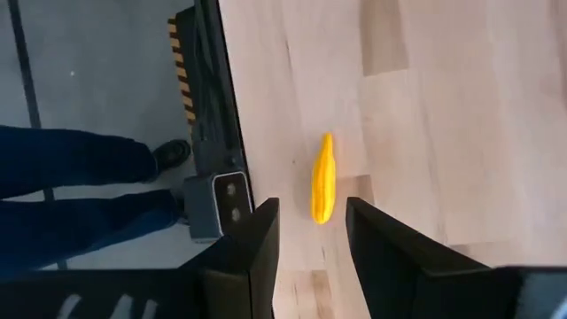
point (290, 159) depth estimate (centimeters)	23
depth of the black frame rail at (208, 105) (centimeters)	24
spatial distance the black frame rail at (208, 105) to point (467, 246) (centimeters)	22
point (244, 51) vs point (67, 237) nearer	point (244, 51)
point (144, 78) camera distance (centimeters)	126
